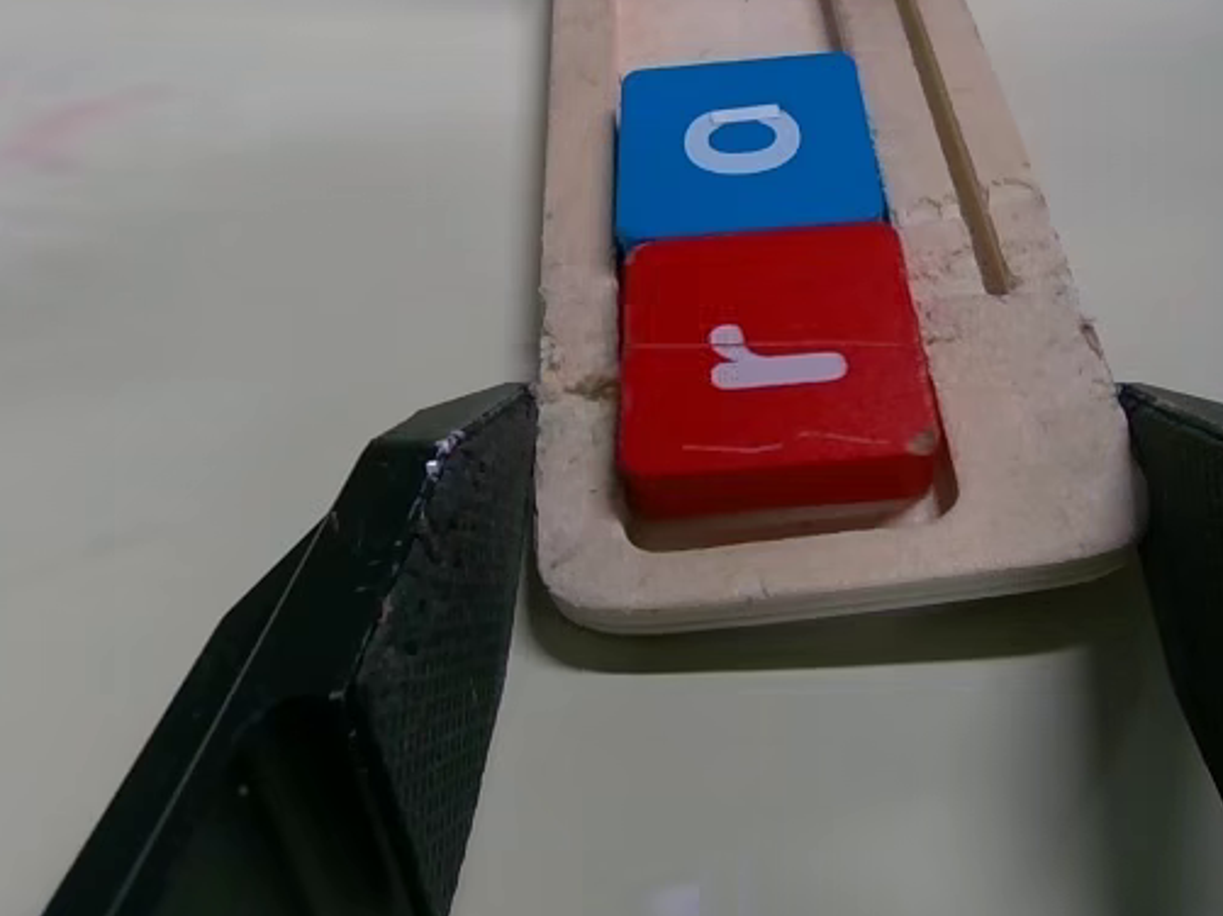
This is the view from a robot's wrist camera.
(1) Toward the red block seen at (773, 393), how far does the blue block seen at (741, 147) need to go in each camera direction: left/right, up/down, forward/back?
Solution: right by 0.1 inches; down by 1.1 inches; back by 0.9 inches
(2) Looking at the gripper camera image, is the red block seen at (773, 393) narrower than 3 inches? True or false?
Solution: true
